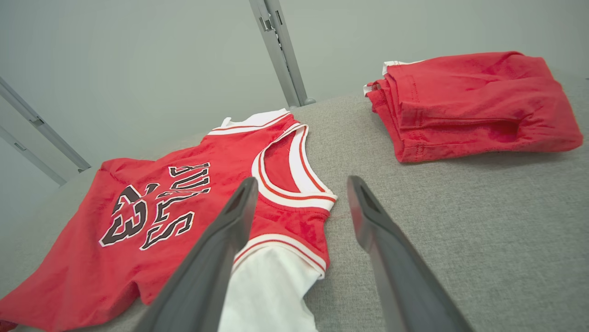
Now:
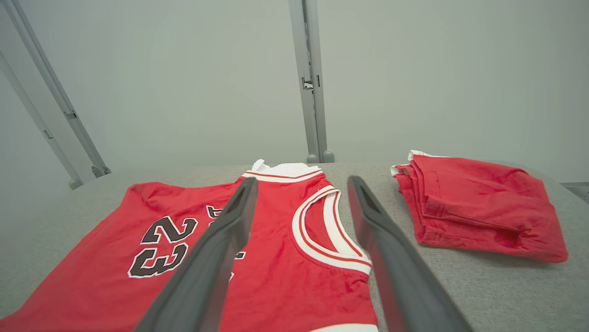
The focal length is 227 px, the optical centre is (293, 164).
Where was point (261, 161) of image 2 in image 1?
[228, 119]
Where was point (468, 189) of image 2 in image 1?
[451, 87]
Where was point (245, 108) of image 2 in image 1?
[208, 68]
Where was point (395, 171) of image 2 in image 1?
[368, 90]
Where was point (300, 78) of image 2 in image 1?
[257, 19]
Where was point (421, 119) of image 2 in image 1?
[402, 37]
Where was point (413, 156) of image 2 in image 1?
[387, 68]
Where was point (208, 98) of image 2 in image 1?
[166, 67]
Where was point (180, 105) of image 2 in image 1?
[140, 83]
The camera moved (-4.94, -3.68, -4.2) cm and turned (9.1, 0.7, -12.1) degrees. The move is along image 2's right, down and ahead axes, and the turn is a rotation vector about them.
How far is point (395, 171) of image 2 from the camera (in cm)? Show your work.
Same point in image 1: (368, 90)
Lens distortion: small
Without the rotation = (368, 90) rotated by (-9.1, -0.7, 12.1) degrees = (372, 144)
Shift in y = 144 - 171 = -27 px
Pixels from centre = 144 - 164 = -20 px
Depth = (focal length * move down - pixels from centre * move ahead) / shift = (227 * (-3.68) - (-20) * (-4.2)) / (-27) = (-835.36 - 84) / (-27) = -919.36 / (-27) = 34.1 cm
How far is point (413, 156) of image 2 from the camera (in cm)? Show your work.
Same point in image 1: (387, 68)
Lens distortion: small
Without the rotation = (387, 68) rotated by (-9.1, -0.7, 12.1) degrees = (393, 128)
Shift in y = 128 - 156 = -28 px
Pixels from centre = 128 - 164 = -36 px
Depth = (focal length * move down - pixels from centre * move ahead) / shift = (227 * (-3.68) - (-36) * (-4.2)) / (-28) = (-835.36 - 151.2) / (-28) = -986.56 / (-28) = 35.2 cm
